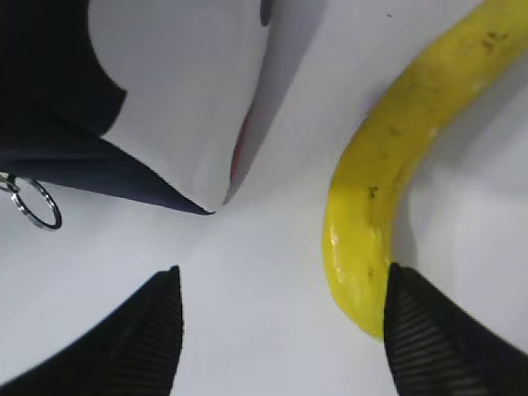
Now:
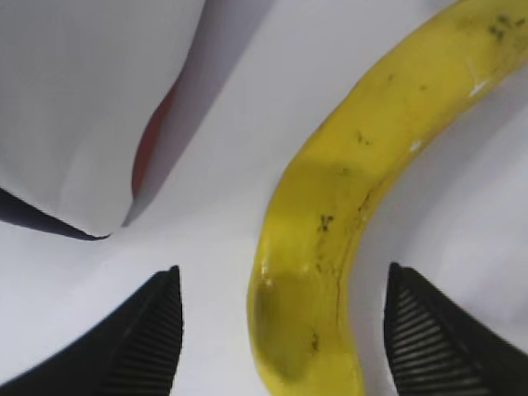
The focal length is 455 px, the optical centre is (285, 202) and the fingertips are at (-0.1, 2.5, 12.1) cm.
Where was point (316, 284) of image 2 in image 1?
[369, 234]
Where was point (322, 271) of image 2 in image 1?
[372, 225]
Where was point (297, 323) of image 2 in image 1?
[357, 261]
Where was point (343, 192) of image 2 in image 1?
[384, 170]
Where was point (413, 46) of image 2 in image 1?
[428, 60]
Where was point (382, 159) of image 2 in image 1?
[409, 144]
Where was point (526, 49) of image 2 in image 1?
[512, 54]
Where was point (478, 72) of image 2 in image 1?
[475, 77]
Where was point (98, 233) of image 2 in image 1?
[210, 210]
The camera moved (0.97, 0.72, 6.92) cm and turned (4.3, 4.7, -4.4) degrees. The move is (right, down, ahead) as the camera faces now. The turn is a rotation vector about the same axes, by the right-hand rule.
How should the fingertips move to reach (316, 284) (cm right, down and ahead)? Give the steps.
Match in image 1: (369, 234)
Lens distortion: small
Corrected for the turn = (369, 234) rotated by (-4.3, -4.7, 4.4) degrees = (327, 273)
Disparity in x = 327 − 316 = 11 px
Pixels from centre = 327 − 285 = 42 px
Depth = (focal length × move right − pixels from centre × move ahead) ÷ disparity = (455 × 0.97 − 42 × 6.92) ÷ 11 = (441.35 − 290.64) ÷ 11 = 150.71 ÷ 11 = 13.7 cm
Right of the camera = (x − centre x) × depth ÷ focal length = (316 − 285) × 13.7 ÷ 455 = 0.9 cm
Down from the camera = (y − centre y) × depth ÷ focal length = (284 − 202) × 13.7 ÷ 455 = 2.5 cm
From the fingertips = (right, down, depth) − fingertips = (0.9, 2.5, 13.7) − (-0.1, 2.5, 12.1) = (1.0, 0.0, 1.6) cm
Between the fingers? maybe
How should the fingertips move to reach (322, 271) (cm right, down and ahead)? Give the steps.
Match in image 1: (372, 225)
Lens distortion: small
Corrected for the turn = (372, 225) rotated by (-4.3, -4.7, 4.4) degrees = (331, 264)
Disparity in x = 331 − 322 = 9 px, too small to triangulate
Depth by eye ≈ 14.0 cm
Right of the camera = (x − centre x) × depth ÷ focal length = (322 − 285) × 14.0 ÷ 455 = 1.1 cm
Down from the camera = (y − centre y) × depth ÷ focal length = (271 − 202) × 14.0 ÷ 455 = 2.1 cm
From the fingertips = (right, down, depth) − fingertips = (1.1, 2.1, 14.0) − (-0.1, 2.5, 12.1) = (1.2, -0.4, 1.9) cm
Between the fingers? no
